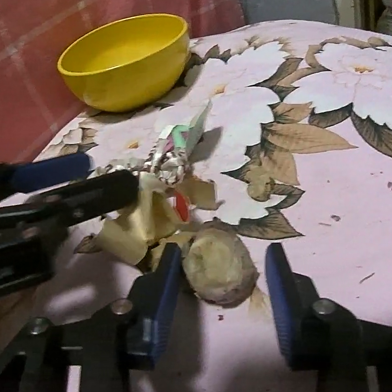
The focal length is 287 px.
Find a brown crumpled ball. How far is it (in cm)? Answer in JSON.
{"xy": [219, 272], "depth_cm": 10.6}
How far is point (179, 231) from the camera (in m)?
0.134
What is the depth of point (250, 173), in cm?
17.0
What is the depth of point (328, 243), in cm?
12.1
